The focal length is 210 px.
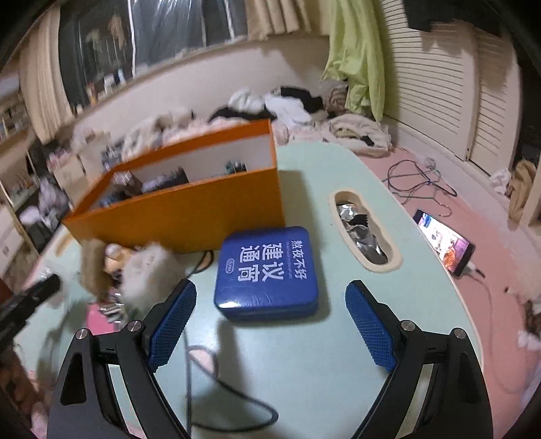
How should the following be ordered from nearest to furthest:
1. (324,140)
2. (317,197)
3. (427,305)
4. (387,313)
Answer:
(387,313)
(427,305)
(317,197)
(324,140)

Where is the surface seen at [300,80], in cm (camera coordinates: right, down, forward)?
(19.5, -94.5, 109.1)

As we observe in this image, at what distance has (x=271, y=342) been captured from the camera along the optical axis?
11.1cm

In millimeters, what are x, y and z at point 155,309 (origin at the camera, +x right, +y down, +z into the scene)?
(-51, 37, 77)

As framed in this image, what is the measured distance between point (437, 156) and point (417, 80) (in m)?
0.32

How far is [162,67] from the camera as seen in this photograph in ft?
3.07

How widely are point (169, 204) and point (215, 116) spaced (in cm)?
107.2

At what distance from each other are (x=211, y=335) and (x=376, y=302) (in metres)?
0.10

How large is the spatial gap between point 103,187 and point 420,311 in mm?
366

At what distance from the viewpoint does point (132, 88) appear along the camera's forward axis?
0.98m

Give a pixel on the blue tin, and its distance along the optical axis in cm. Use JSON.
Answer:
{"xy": [266, 274], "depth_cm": 12.2}

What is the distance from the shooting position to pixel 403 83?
584 millimetres

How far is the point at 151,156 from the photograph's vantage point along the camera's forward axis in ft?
0.76

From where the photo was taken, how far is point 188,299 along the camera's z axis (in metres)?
0.10

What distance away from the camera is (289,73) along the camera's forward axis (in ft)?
3.48

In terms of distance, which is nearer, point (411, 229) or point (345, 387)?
point (345, 387)

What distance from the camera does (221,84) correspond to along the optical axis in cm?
107.5

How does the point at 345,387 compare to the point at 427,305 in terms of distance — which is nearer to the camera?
the point at 345,387
